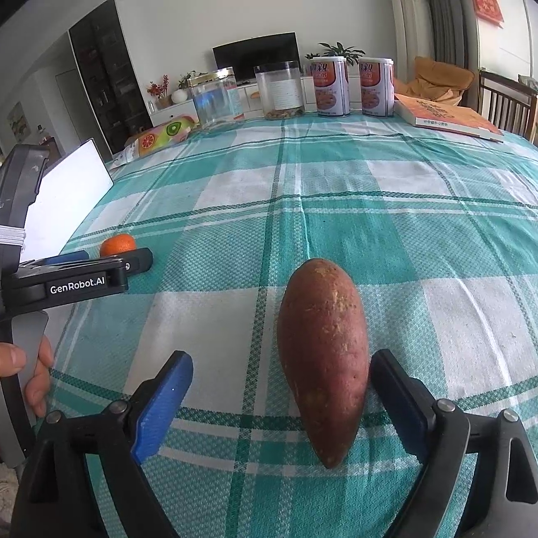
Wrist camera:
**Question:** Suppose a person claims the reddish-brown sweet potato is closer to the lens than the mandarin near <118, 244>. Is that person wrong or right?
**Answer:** Right

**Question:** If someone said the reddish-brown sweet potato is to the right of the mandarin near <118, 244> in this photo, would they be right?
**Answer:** Yes

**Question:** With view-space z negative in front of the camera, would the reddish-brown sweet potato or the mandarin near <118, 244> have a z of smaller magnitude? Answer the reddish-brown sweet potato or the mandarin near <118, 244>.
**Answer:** The reddish-brown sweet potato

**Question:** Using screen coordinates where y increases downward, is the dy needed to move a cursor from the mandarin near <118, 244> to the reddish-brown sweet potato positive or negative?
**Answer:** Positive

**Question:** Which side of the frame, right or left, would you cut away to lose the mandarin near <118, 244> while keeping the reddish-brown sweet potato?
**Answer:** Left

